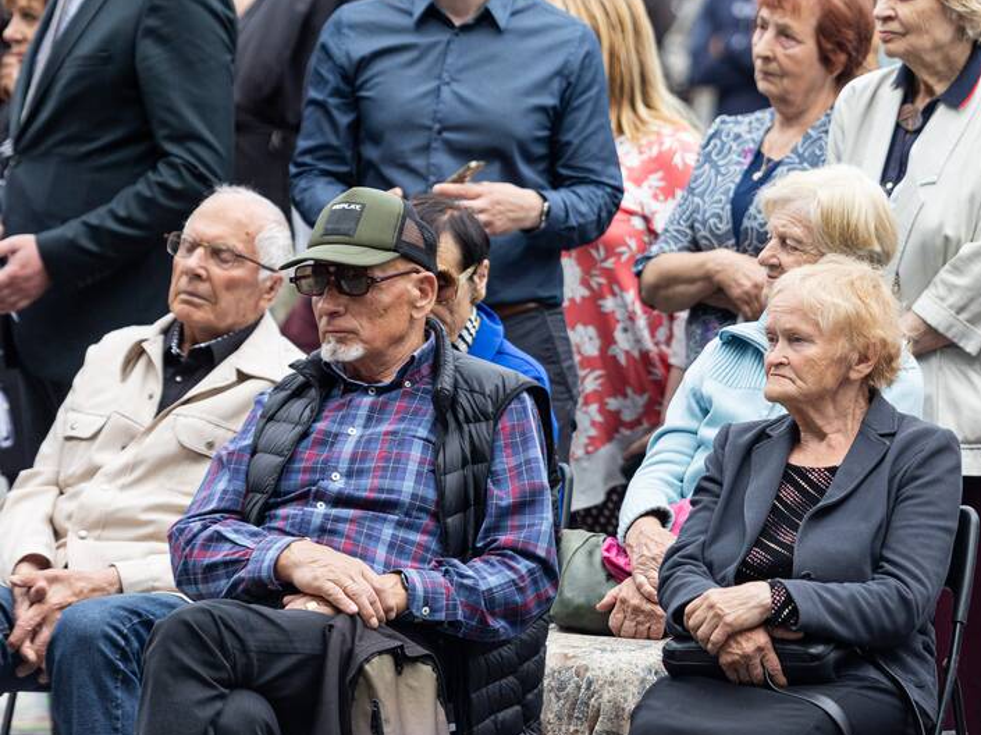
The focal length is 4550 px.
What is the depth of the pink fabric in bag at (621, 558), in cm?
1113.3
